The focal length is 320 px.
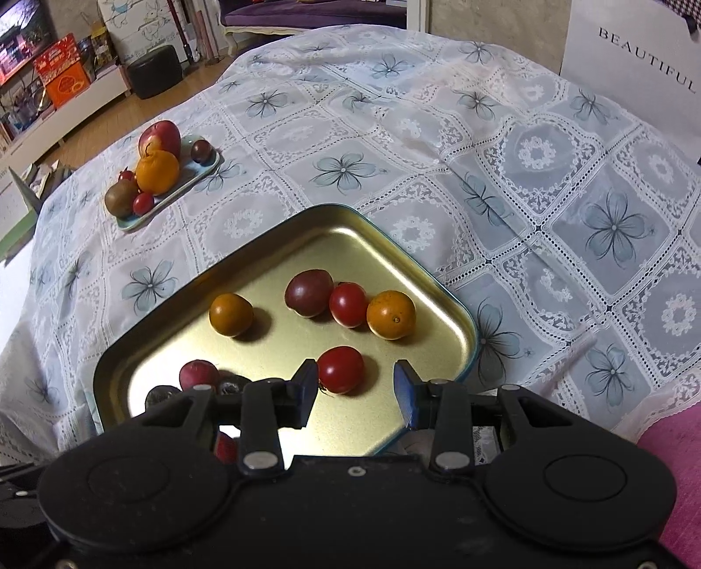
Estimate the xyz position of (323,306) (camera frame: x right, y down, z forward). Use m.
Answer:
(-0.028, 0.015, 0.264)

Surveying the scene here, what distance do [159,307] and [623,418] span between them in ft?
1.54

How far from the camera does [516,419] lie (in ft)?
0.23

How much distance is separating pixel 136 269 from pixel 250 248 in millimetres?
174

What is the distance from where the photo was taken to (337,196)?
0.35 metres

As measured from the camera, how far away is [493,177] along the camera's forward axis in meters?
0.35

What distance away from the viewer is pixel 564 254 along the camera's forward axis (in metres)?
0.31

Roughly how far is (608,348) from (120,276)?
0.57 meters

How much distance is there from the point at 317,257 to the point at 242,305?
9.0 cm

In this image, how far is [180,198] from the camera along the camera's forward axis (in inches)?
15.68

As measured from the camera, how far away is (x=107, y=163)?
0.52 meters

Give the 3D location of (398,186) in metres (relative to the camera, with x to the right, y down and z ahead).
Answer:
(0.044, -0.113, 0.350)

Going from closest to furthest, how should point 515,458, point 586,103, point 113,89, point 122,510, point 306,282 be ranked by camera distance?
point 122,510
point 515,458
point 306,282
point 586,103
point 113,89

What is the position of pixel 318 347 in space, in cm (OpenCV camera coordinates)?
(-3.3, 4.9, 26.5)

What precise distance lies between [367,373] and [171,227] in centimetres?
31.1

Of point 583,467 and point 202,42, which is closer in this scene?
point 583,467

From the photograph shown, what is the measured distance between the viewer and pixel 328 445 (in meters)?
0.22

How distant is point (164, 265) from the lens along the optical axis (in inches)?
13.25

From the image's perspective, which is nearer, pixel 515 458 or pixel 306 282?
pixel 515 458

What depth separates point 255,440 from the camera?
0.206ft

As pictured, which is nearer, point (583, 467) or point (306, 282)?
point (583, 467)

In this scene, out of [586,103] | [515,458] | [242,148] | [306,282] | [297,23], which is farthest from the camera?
[297,23]

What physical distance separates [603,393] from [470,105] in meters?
0.38
